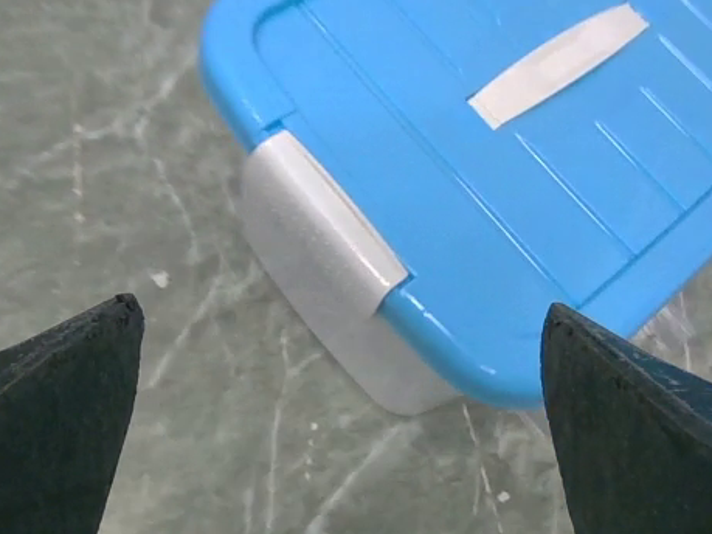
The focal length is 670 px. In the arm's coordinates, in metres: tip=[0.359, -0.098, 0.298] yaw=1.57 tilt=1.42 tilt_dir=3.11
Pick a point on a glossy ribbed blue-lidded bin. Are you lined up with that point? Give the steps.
Glossy ribbed blue-lidded bin: at (520, 90)
Going straight down, the gripper lands at: (249, 502)
Gap right in the image ≈ 0.101 m
Gap up in the image ≈ 0.167 m
Image right, in the arm's axes = (cos(yaw), sin(yaw)) = (cos(1.57), sin(1.57)) = (0.001, 1.000)
Image up, in the arm's axes = (-sin(yaw), cos(yaw)) = (-1.000, 0.001)
Move = gap right × image right + gap up × image up = 0.101 × (0.001, 1.000) + 0.167 × (-1.000, 0.001) = (-0.167, 0.101) m
New position = tip + move = (0.359, -0.098) + (-0.167, 0.101) = (0.192, 0.003) m
Length of the move = √((-0.167)² + 0.101²) = 0.195 m
Lined up (within 0.02 m)? 0.195 ≥ 0.02, so no
